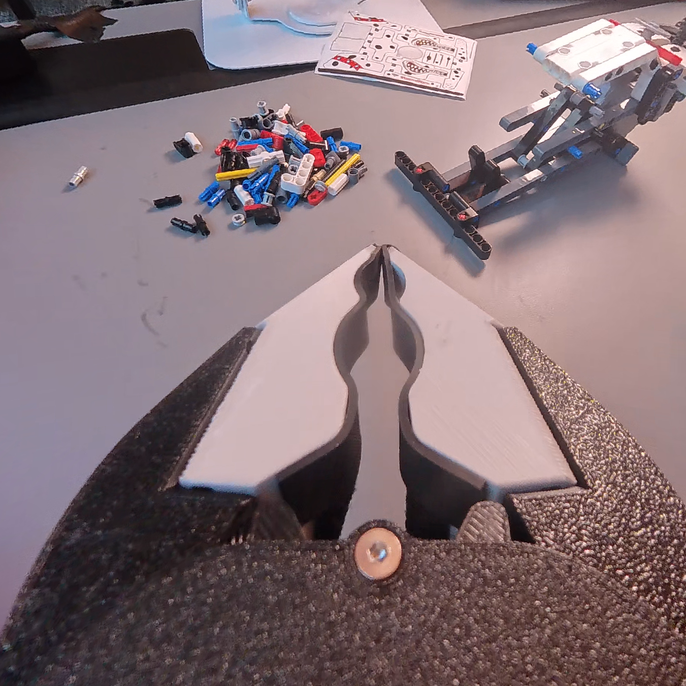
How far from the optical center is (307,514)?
75mm

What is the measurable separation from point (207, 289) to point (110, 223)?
0.085 metres

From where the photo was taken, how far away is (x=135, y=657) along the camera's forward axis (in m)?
0.051

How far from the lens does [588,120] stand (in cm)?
22.7

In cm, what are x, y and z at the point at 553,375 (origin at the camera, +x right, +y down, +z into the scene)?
(4.4, 0.6, 8.1)

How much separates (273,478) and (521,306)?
193 millimetres

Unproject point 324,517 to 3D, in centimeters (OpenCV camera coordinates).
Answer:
(-0.5, 6.9, 17.8)

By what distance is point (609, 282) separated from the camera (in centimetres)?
22.4

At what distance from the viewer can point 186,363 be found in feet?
0.711

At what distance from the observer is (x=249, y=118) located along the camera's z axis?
287 millimetres

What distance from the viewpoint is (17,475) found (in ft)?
0.647

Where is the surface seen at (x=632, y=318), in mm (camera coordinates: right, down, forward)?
(164, -15, 212)

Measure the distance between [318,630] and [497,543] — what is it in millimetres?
25

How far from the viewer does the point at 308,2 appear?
383 mm

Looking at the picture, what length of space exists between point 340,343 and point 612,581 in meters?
0.063

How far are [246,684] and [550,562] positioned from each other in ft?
0.120

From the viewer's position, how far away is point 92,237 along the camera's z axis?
25.9 centimetres
